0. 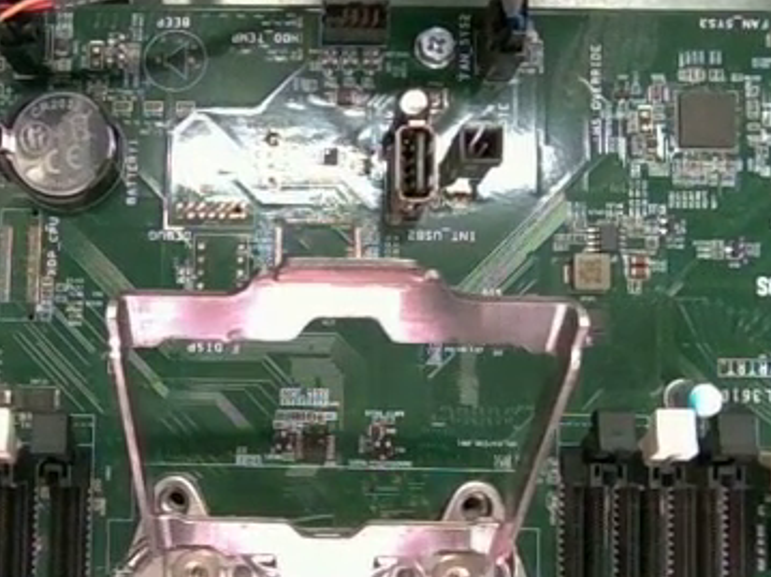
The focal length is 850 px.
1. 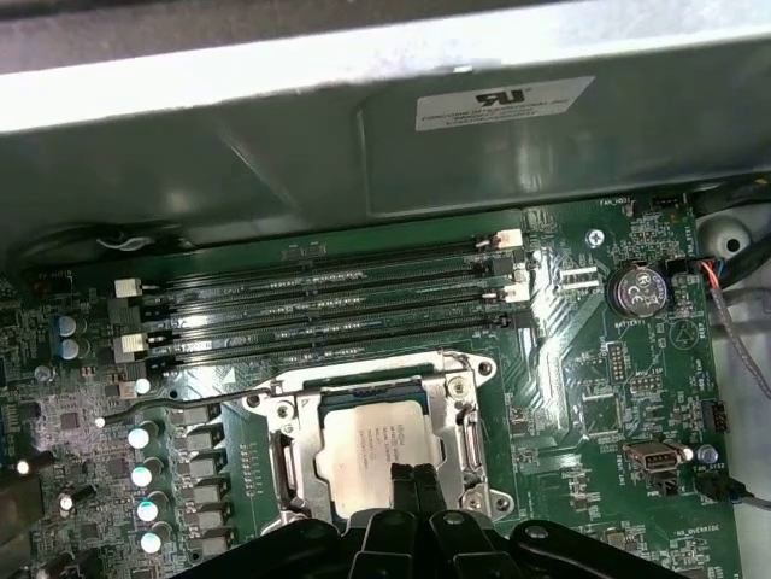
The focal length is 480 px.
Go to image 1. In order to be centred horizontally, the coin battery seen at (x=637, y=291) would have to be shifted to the left.
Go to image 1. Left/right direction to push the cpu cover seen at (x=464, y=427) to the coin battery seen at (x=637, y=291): right.
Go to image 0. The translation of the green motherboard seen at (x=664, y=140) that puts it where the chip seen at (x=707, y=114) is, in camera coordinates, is 0.008m right, 0.005m up and 0.000m back.
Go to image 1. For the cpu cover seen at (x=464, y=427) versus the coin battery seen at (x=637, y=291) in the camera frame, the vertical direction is down.
